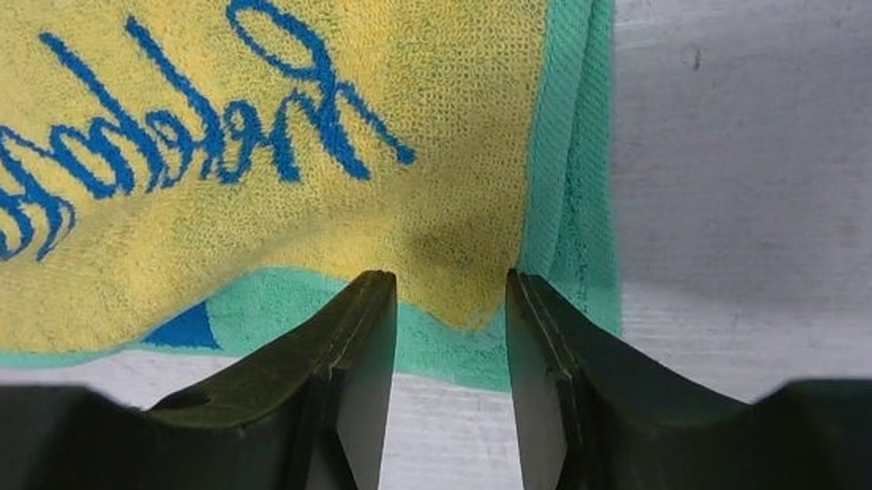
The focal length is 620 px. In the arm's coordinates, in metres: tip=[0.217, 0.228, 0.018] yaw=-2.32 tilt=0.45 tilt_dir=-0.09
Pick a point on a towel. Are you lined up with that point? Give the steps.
Towel: pixel (267, 60)
Going straight down, the gripper lands at: (451, 254)
Offset right in the image ≈ -0.046 m
Offset up in the image ≈ 0.046 m
Image right, in the arm's axes = (cos(yaw), sin(yaw)) = (cos(-2.32), sin(-2.32)) = (-0.681, -0.732)
Image up, in the arm's axes = (-sin(yaw), cos(yaw)) = (0.732, -0.681)
Move = offset right * image right + offset up * image up = -0.046 * (-0.681, -0.732) + 0.046 * (0.732, -0.681) = (0.065, 0.002) m
Target = tip + move = (0.217, 0.228) + (0.065, 0.002) = (0.282, 0.230) m
Distance to move = sqrt(0.065^2 + 0.002^2) = 0.065 m
Lined up (within 0.02 m)? 0.065 >= 0.02, so no
